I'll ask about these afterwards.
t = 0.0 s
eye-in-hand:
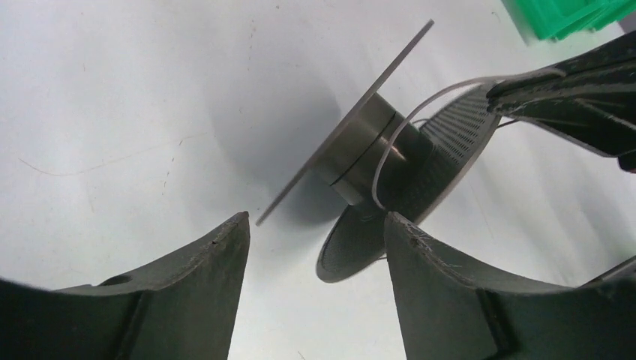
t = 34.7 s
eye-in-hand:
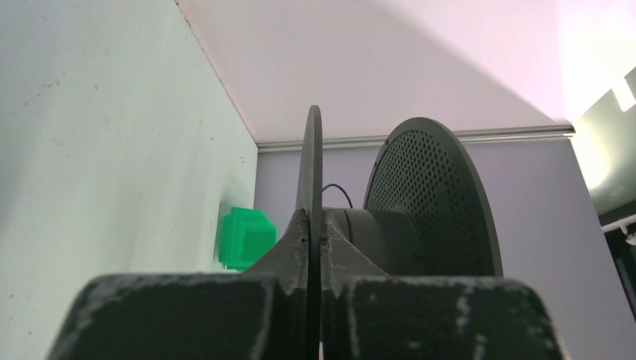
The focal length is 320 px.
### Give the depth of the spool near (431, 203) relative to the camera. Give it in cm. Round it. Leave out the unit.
17

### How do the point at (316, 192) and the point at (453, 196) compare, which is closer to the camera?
point at (316, 192)

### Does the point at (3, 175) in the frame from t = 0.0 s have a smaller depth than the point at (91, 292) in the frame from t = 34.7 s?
No.

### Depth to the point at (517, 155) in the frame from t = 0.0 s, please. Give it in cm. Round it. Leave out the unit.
43

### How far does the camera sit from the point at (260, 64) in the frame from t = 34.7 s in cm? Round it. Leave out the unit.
70

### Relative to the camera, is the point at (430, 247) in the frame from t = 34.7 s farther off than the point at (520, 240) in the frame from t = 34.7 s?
No.

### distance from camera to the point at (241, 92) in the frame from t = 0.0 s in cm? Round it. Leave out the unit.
36

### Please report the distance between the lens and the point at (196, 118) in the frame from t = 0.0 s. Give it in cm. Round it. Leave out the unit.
34

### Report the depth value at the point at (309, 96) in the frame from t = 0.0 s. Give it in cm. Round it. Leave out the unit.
38

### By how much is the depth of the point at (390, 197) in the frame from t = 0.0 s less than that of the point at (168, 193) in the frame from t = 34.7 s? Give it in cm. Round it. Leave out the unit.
25

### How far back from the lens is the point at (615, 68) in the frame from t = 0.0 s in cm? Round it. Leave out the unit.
14

